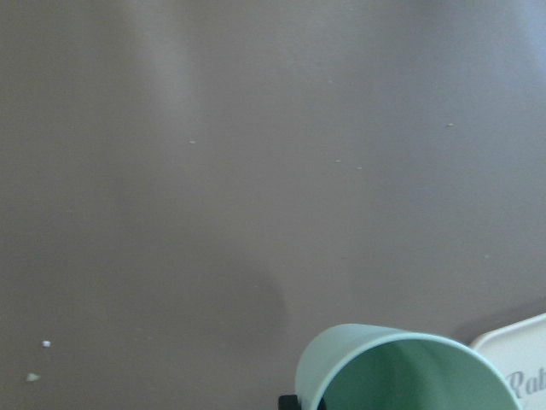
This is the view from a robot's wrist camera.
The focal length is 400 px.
Could you tell me how far apart point (490, 215) and point (199, 250) really are in centimeters?
=> 22.3
Find the distance between point (530, 38) and the camera. [centimeters]
=> 34.6
Range to point (321, 166) in centimeters?
=> 29.7
Work out how far point (228, 267) is from the camera's viewpoint. [centimeters]
=> 27.3
